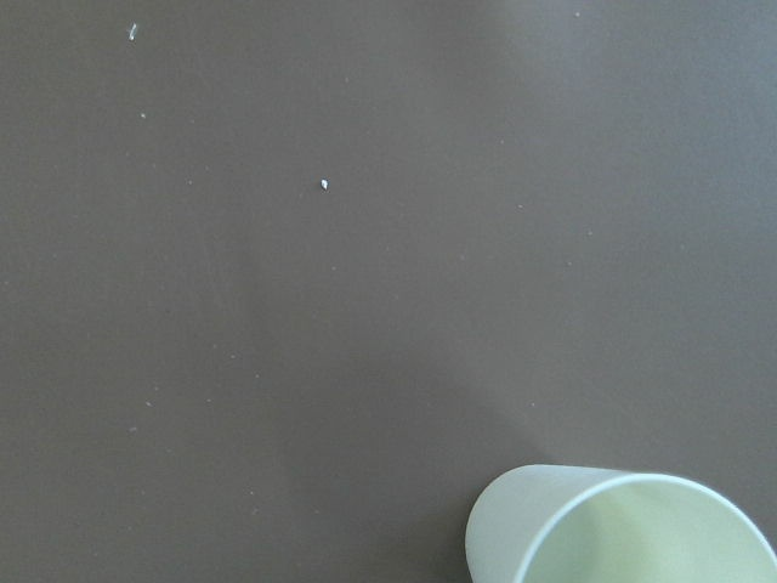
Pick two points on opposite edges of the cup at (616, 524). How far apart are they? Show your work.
True size ≈ 9.2 cm
Edge pixels: (468, 524), (753, 524)
Size in pixels = 753 − 468 = 285 px
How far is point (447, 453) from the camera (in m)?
0.22
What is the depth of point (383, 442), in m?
0.22
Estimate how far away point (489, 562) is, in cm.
16.8
